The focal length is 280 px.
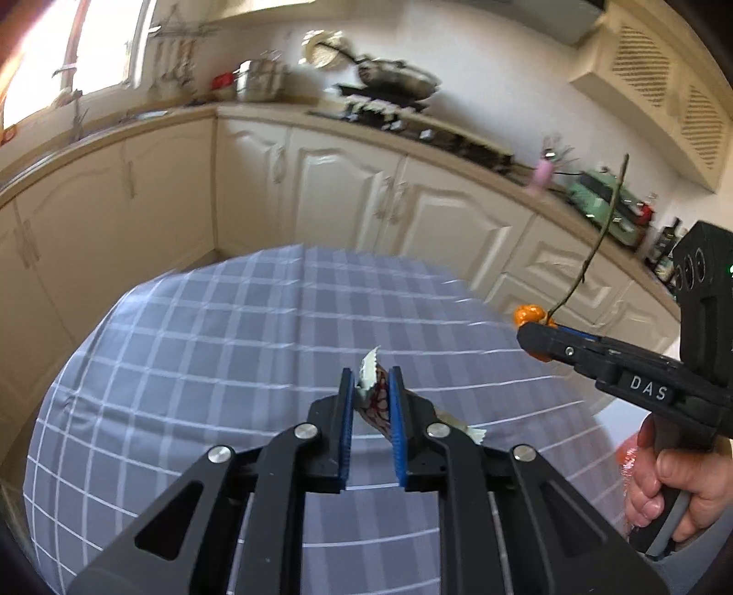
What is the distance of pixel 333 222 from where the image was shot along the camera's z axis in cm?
94.8

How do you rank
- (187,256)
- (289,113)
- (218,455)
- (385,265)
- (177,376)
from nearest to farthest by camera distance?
1. (218,455)
2. (177,376)
3. (385,265)
4. (289,113)
5. (187,256)

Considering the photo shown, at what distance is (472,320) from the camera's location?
303 mm

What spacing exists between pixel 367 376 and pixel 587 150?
55.37 inches

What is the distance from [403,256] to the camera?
3.024 feet

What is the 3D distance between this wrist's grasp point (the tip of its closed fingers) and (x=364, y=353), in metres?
0.109

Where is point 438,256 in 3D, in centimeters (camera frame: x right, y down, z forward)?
(21.8, -15.7, 86.8)

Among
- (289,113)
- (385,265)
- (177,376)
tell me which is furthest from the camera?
(289,113)

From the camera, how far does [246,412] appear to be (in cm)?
17.5

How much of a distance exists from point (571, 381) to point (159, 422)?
1.278 meters

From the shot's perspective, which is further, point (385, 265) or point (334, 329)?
point (385, 265)

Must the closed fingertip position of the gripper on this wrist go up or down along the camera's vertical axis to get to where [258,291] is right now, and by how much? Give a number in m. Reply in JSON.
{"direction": "up", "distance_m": 0.049}

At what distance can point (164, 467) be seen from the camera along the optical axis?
0.411 feet

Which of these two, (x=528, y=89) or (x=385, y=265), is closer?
(x=385, y=265)

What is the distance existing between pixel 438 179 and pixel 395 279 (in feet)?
1.776

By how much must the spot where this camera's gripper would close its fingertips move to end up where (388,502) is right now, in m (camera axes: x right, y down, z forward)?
(0.013, 0.093, 0.020)

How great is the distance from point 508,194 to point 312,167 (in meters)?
0.620

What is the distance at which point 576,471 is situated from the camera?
0.587 feet

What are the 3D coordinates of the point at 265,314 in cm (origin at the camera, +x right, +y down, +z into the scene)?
(-9.4, 0.8, 24.4)

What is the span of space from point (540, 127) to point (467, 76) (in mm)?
390

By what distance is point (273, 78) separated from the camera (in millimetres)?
1006

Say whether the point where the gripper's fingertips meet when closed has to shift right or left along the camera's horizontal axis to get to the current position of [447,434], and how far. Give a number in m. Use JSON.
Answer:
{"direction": "right", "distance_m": 0.023}

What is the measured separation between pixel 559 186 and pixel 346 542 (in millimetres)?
1385

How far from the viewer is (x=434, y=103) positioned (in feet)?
3.360

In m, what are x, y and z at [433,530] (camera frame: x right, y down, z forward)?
(0.042, 0.149, 0.139)

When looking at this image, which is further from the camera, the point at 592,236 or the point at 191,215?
the point at 191,215

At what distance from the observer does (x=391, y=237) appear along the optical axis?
2.939 ft
